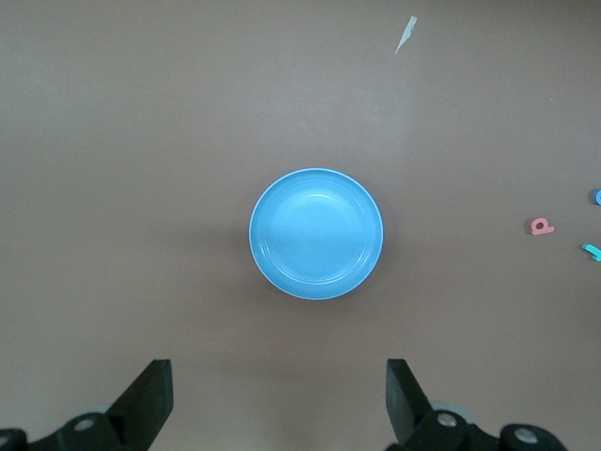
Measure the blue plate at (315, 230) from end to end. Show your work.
Actual size ≈ 19.6 cm
Endpoints: (249, 233), (382, 233)
Size in the image = 382 - 249 = 133 px
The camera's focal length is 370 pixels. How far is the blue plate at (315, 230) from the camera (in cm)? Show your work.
Depth = focal length * actual size / size in the image = 370 * 19.6 / 133 = 54.5 cm
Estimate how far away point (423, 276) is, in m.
0.57
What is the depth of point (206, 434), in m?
0.63
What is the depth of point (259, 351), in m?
0.60
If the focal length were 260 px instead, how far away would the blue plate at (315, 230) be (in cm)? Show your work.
Depth = focal length * actual size / size in the image = 260 * 19.6 / 133 = 38.3 cm
